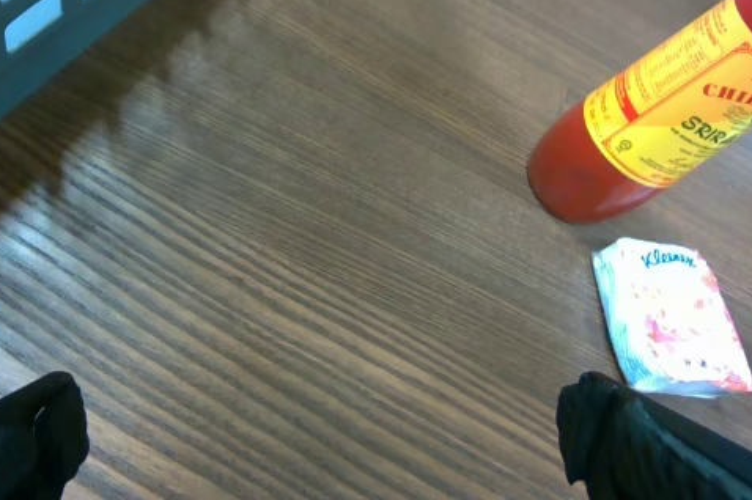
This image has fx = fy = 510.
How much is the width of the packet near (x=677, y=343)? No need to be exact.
about 6 cm
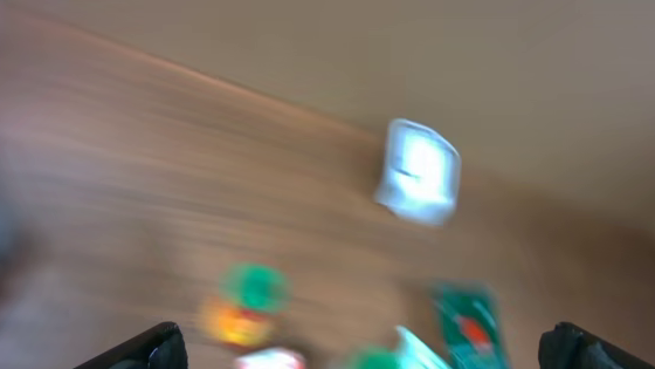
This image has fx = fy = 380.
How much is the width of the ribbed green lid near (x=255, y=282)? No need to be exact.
about 8 cm
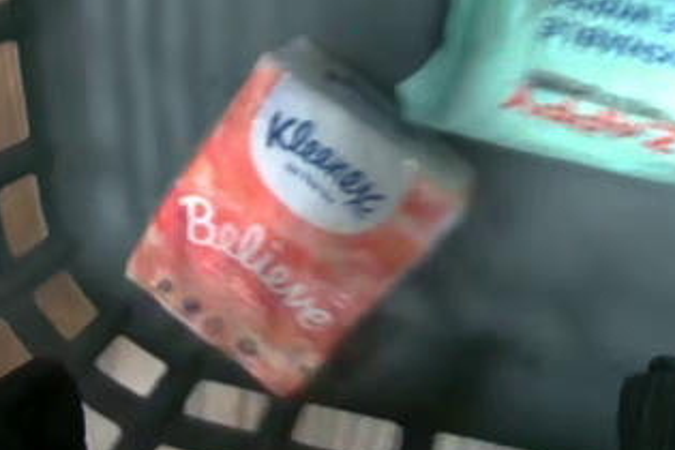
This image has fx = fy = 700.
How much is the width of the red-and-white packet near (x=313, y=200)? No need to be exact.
about 5 cm
